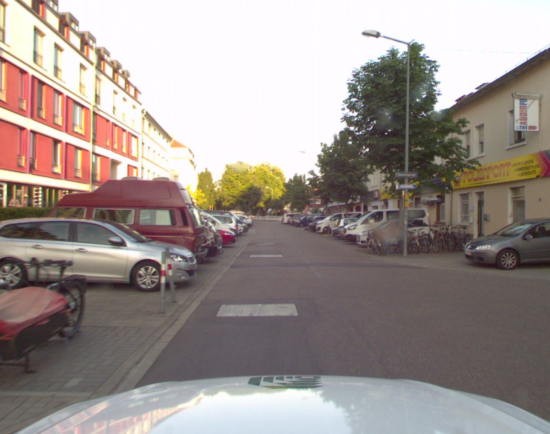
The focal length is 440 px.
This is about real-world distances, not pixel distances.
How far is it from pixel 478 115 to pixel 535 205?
276 inches

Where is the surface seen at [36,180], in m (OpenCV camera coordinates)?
(-15.70, -2.40, 29.37)

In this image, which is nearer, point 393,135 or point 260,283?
point 260,283

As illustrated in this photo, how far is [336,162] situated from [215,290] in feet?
86.2

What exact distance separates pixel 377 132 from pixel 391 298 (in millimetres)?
12727

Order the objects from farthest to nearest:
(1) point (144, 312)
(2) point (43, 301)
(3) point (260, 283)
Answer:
(3) point (260, 283) > (1) point (144, 312) > (2) point (43, 301)

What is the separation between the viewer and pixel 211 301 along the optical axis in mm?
8310

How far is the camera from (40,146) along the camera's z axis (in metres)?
29.8

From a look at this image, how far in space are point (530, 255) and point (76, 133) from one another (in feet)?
109

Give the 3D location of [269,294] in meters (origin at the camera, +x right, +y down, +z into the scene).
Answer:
(-0.11, 1.52, 8.94)

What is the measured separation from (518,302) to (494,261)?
549cm

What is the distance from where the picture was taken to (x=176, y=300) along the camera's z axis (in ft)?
27.2

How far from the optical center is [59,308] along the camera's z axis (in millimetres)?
4550

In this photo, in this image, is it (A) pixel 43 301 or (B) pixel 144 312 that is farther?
(B) pixel 144 312

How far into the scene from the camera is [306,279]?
36.1ft

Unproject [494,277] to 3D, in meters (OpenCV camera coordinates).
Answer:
(5.95, 1.61, 12.00)

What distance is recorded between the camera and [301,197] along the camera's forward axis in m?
72.0

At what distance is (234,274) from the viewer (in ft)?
40.0

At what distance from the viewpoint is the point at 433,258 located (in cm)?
1663

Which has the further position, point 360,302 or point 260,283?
point 260,283

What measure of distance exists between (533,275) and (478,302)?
547 centimetres

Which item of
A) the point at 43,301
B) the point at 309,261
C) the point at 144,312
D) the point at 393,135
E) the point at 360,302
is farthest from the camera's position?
the point at 393,135

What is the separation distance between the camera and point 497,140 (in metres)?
21.4
